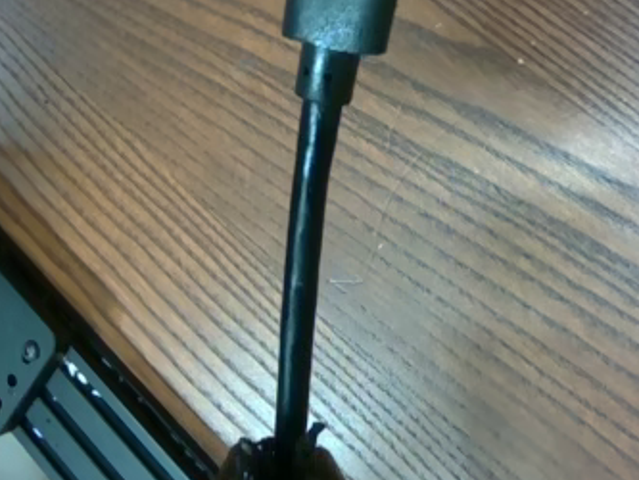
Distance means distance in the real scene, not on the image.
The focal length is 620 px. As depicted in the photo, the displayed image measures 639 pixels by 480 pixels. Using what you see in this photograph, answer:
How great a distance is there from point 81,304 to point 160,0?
0.146m

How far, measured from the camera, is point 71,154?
0.296 metres

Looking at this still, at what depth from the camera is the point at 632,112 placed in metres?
0.212

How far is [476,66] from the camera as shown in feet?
0.750

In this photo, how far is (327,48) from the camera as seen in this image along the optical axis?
7.9 centimetres

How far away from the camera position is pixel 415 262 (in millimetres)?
239

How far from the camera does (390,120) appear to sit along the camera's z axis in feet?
0.789

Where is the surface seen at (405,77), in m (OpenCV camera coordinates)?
(0.032, -0.061, 0.238)

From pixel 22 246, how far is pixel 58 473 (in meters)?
0.113

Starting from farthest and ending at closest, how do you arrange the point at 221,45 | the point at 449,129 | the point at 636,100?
the point at 221,45
the point at 449,129
the point at 636,100

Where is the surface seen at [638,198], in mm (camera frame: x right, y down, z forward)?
(106, -14, 212)

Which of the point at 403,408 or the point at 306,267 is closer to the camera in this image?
the point at 306,267

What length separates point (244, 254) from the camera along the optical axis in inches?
10.43

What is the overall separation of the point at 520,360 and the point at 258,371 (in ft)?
0.350

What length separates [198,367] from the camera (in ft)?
0.904

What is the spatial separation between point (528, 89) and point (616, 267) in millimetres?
69

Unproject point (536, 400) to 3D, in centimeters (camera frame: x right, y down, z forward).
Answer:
(7.8, 5.8, 22.6)

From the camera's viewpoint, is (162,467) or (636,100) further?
(162,467)

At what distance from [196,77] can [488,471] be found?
0.652ft

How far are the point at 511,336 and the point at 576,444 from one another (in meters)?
0.043

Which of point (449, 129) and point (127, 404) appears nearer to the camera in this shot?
point (449, 129)

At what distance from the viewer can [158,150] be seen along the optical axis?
27.8 cm

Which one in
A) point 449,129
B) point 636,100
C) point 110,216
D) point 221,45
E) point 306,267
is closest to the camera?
point 306,267
